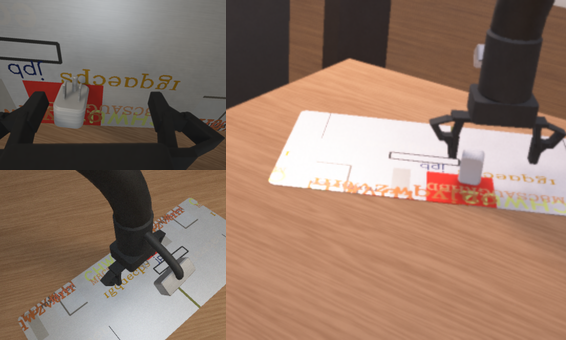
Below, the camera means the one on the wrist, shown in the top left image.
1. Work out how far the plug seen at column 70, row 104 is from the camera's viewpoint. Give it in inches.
around 4.7in
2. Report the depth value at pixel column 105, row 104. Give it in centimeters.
around 16.6cm
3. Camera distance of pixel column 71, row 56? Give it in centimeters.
around 12.5cm
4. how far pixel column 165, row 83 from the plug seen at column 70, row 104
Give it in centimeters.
around 9.8cm
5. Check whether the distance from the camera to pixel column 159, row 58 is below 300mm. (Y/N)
Y
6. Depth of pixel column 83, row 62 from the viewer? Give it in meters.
around 0.129m
